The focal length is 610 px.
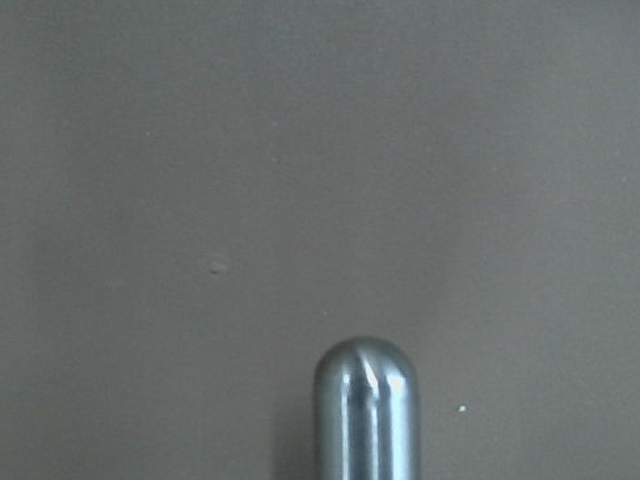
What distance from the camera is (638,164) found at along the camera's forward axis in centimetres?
20.3

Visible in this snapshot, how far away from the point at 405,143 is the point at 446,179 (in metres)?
0.02

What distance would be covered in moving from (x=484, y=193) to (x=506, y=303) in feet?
0.12

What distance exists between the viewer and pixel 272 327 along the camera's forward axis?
0.654 feet

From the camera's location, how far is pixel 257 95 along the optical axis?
0.637ft

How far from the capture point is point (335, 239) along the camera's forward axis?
198mm

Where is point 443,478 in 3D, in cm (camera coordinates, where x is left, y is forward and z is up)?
(-4.3, 20.7, -8.2)

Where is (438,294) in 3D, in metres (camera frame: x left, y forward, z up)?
(-0.039, 0.202, -0.018)

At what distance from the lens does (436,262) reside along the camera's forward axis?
0.659 feet

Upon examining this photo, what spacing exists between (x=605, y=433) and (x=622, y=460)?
0.040 feet

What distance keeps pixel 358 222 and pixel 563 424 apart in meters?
0.10

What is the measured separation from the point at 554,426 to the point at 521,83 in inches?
4.59

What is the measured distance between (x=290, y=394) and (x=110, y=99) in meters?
0.11

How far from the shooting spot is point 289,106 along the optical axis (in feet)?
0.64

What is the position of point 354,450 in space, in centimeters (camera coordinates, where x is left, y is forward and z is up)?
(-0.9, 15.6, -5.5)

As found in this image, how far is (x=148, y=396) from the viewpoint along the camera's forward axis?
199 mm

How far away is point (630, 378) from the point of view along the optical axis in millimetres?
208

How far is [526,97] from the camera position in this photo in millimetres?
199
